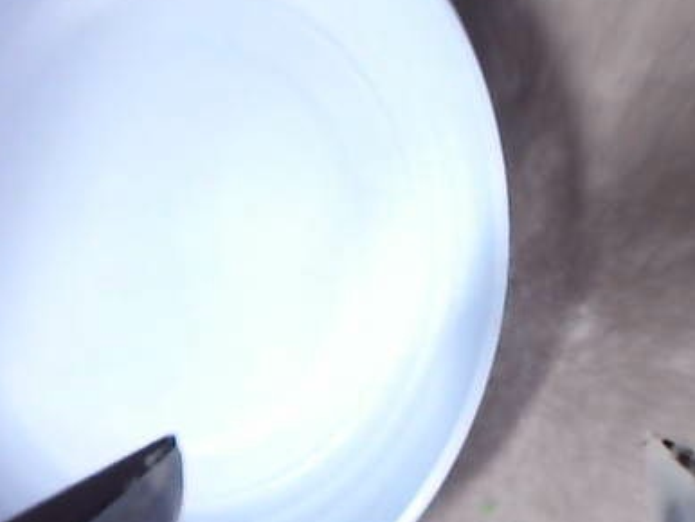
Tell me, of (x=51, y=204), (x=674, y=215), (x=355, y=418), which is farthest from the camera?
(x=51, y=204)

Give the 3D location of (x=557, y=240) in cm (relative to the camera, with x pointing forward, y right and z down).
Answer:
(18.8, 4.9, -0.5)

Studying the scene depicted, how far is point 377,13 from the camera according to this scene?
0.191 meters

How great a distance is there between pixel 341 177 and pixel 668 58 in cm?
8.3

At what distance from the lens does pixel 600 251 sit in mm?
183

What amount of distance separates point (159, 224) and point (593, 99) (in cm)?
12.1

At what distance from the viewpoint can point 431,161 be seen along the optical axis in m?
0.191

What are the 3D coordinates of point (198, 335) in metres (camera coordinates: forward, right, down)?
(0.226, -0.040, 0.021)

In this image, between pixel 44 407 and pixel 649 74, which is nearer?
pixel 649 74

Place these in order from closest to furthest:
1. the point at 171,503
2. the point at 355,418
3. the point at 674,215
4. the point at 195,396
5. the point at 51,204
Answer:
the point at 171,503 → the point at 674,215 → the point at 355,418 → the point at 195,396 → the point at 51,204

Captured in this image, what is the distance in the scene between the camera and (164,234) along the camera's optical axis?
23.2cm

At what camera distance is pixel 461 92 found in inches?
6.99

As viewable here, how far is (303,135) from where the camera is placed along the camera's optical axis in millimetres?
216

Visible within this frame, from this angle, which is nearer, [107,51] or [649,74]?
[649,74]

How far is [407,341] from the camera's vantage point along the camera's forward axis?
197 mm

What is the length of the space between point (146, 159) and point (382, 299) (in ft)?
0.268

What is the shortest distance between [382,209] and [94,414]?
10.4cm

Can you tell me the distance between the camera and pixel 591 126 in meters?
0.186

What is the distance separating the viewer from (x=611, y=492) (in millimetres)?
180

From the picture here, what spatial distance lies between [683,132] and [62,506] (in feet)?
0.476

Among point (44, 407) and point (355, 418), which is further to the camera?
point (44, 407)

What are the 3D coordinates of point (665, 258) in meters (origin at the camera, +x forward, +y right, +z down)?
(0.177, 0.071, -0.001)

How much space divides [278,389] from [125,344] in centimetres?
4.9
